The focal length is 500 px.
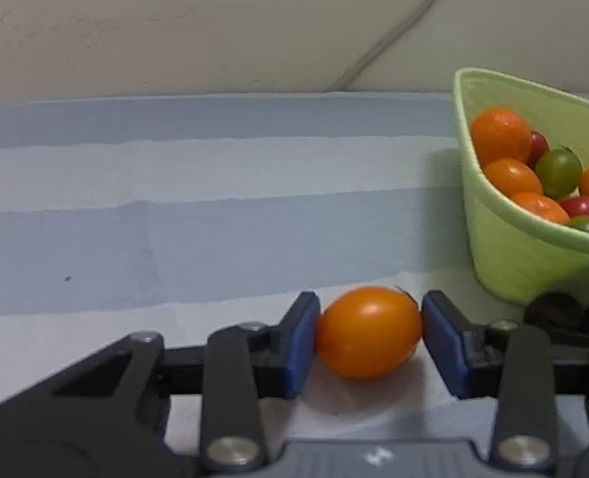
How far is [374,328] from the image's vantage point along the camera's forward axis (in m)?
0.141

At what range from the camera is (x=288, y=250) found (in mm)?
207

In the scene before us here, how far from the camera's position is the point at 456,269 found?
0.211 m

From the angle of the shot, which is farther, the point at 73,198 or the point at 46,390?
the point at 73,198

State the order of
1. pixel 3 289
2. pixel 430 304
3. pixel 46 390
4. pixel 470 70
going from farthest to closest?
pixel 470 70 > pixel 3 289 > pixel 430 304 > pixel 46 390

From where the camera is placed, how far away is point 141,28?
284mm

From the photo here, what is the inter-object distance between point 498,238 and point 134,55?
24.8 centimetres

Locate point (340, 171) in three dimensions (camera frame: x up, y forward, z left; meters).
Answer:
(0.036, 0.265, -0.025)

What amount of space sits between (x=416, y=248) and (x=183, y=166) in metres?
0.123

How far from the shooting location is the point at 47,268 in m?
0.178

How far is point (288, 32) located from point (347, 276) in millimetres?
201

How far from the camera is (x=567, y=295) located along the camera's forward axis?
176 mm

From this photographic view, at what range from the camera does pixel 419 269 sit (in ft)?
0.684

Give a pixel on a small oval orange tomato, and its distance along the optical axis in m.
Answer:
(369,332), 0.141 m

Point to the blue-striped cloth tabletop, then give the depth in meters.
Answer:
(100, 236), 0.197 meters

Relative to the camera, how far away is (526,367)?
0.082 meters

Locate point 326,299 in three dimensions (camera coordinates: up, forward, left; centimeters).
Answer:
(-2.3, 18.8, -1.2)

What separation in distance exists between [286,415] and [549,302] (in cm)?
11.0

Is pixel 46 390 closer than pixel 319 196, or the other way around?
pixel 46 390
